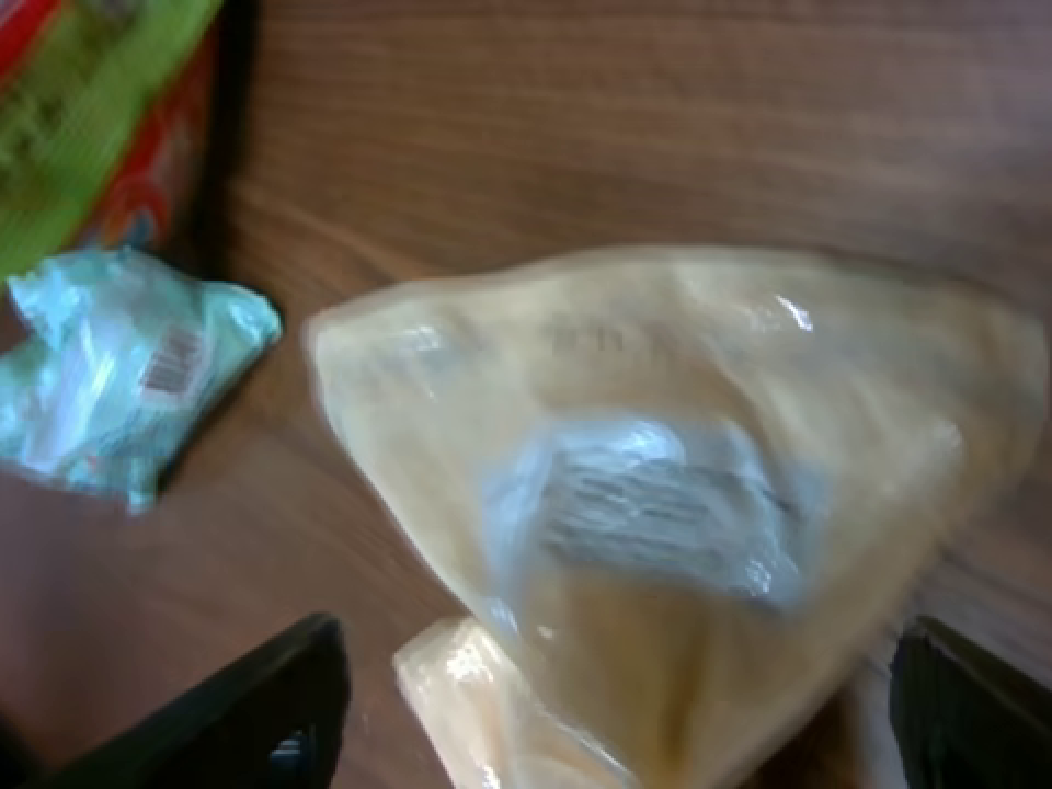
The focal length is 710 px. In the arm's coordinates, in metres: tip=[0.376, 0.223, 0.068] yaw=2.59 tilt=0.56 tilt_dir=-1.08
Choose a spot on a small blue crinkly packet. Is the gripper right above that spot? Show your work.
Small blue crinkly packet: pixel (79, 413)
Spot straight below the gripper: (732, 543)
Error right in the image ≈ -0.216 m
Error up in the image ≈ 0.006 m
Image right, in the arm's axes = (cos(yaw), sin(yaw)) = (cos(2.59), sin(2.59)) = (-0.852, 0.524)
Image up, in the arm's axes = (-sin(yaw), cos(yaw)) = (-0.524, -0.852)
Move = error right × image right + error up × image up = -0.216 × (-0.852, 0.524) + 0.006 × (-0.524, -0.852) = (0.181, -0.118) m
Target = tip + move = (0.376, 0.223) + (0.181, -0.118) = (0.557, 0.105) m
Length of the move = √(0.181² + (-0.118)²) = 0.216 m
Lined up (within 0.02 m)? 0.216 ≥ 0.02, so no
